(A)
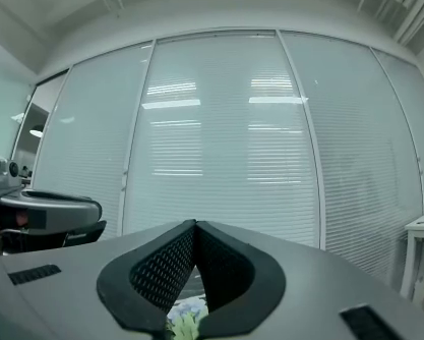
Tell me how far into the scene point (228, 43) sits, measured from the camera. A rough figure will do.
It's roughly 96 cm from the lens.

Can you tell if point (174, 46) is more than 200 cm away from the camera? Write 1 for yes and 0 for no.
0

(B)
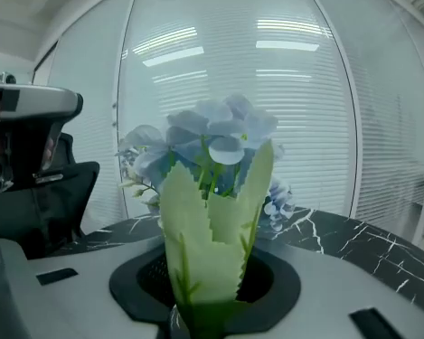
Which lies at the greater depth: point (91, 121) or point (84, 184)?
Point (91, 121), I'd say.

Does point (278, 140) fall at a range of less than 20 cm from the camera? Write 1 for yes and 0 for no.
0

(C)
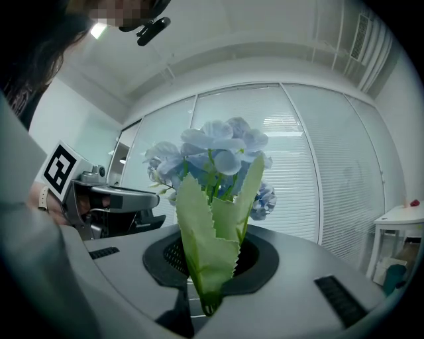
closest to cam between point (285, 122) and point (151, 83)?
point (285, 122)

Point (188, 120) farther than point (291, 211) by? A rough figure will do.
Point (188, 120) sits 49 cm further back.

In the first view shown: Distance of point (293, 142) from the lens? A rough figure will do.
I'd estimate 80 cm.

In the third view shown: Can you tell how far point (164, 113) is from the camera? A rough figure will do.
Roughly 124 cm.

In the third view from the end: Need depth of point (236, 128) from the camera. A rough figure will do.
Somewhere near 84 cm.

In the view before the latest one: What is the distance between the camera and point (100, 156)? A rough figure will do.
Roughly 59 cm.

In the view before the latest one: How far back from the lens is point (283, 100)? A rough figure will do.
Point (283, 100) sits about 46 cm away.

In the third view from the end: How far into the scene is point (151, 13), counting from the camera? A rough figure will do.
The camera is 106 cm from point (151, 13).

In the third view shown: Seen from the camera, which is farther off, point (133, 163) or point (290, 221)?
Point (133, 163), it's more distant.

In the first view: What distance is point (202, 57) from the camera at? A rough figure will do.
Depth: 94 cm.

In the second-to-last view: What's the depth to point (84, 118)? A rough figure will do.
Depth: 58 cm.

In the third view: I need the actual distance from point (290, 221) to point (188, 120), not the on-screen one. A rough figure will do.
I'd say 129 cm.

